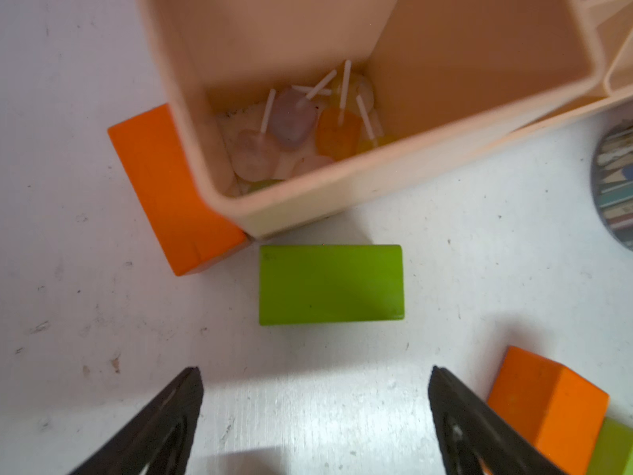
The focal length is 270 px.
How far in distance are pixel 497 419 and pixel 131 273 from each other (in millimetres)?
146

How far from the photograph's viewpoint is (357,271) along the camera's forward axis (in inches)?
4.36

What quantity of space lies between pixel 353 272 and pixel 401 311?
25mm

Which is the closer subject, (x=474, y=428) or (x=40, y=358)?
(x=474, y=428)

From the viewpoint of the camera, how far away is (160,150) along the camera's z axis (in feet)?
0.33

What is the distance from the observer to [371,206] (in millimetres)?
145

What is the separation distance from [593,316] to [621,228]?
53 mm

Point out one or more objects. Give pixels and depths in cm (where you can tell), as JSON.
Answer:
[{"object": "worktop", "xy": [34, 287], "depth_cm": 11.6}, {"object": "green block", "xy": [331, 284], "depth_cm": 10.8}, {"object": "organizer", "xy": [342, 193]}]

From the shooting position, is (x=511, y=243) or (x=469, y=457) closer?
(x=469, y=457)

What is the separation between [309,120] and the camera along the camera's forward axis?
0.409 ft

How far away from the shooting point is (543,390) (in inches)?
4.95

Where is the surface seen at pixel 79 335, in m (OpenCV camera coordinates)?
(-0.106, 0.041, 0.118)

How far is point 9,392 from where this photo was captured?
0.11 meters

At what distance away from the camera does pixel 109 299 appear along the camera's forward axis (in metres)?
0.12

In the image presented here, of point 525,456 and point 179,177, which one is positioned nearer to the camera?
point 525,456

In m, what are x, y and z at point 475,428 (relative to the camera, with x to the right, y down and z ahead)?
(0.041, 0.046, 0.070)

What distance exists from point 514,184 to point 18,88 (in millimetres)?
263

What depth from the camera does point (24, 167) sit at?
11.8 centimetres
